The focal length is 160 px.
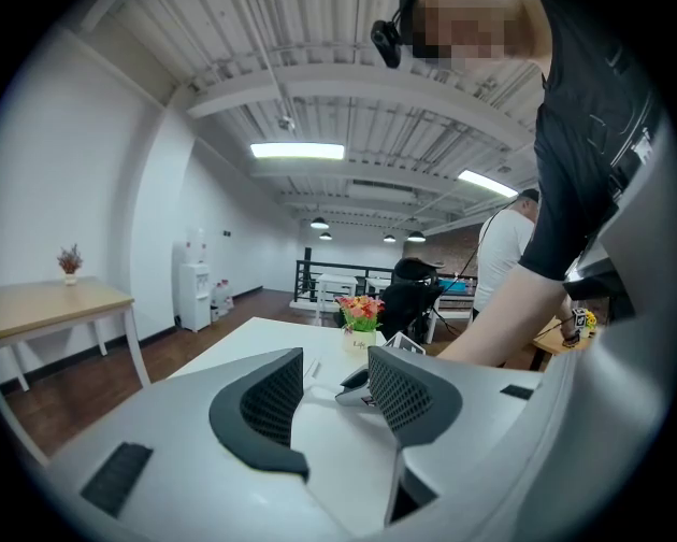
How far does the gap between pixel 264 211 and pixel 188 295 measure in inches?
123.97

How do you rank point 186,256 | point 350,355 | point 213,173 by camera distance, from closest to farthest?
1. point 350,355
2. point 186,256
3. point 213,173

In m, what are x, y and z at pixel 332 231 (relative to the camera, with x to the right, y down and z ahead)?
(-0.188, -1.257, 5.082)

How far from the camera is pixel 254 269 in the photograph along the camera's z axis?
4.03 metres

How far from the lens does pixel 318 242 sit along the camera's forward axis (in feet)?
16.81

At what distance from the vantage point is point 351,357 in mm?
507

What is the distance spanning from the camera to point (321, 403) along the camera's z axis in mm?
304

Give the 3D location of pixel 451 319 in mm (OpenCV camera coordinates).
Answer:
(2577, 1120, 3190)

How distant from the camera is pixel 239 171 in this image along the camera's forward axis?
2.57 metres

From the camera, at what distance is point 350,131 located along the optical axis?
2000 millimetres

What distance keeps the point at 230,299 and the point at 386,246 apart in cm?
445.0

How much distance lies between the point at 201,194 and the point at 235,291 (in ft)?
7.15

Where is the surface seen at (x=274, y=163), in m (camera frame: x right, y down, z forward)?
(-1.322, -2.222, 2.863)

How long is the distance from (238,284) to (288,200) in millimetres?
2954

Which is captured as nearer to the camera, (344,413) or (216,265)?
(344,413)

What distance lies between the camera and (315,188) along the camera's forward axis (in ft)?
14.02

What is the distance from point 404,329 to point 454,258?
461.3 cm

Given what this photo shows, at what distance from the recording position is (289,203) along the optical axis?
4755 millimetres

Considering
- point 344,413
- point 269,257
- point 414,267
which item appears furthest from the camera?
point 269,257

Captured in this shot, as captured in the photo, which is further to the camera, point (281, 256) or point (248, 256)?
point (281, 256)

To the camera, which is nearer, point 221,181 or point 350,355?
point 350,355

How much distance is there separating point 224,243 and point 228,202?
78.7cm

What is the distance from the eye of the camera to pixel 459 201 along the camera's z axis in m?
3.56
